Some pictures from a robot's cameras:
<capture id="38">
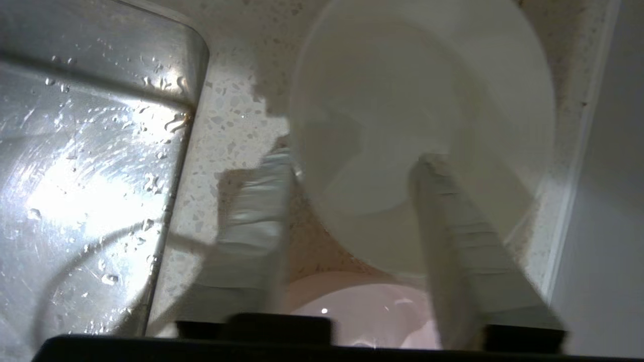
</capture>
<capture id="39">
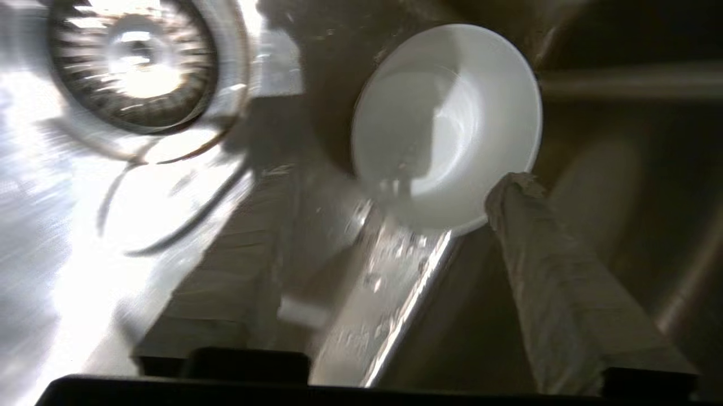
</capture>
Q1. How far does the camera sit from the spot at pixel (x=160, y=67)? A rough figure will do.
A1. Approximately 0.23 m

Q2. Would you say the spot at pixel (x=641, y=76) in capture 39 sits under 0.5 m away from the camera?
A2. Yes

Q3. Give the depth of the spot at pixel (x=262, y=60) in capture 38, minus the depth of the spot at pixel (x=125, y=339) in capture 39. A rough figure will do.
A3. -0.09 m

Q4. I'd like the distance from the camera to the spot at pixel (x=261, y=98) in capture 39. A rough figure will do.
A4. Approximately 0.26 m

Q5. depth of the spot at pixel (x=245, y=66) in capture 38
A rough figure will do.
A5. Approximately 0.16 m

